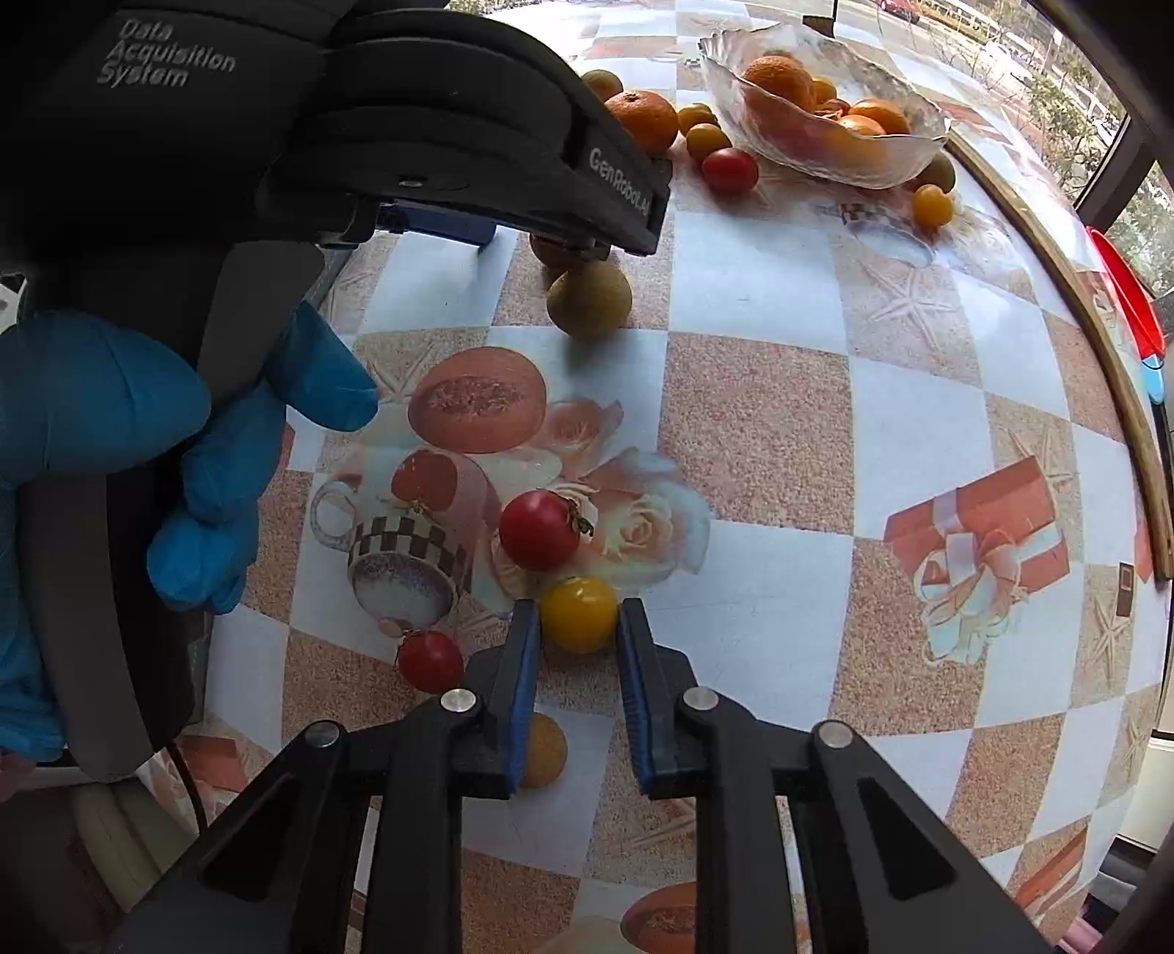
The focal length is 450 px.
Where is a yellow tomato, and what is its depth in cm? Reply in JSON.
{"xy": [580, 613], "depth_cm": 11.5}
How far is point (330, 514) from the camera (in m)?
0.157
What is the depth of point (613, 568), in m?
0.134
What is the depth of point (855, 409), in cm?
12.9
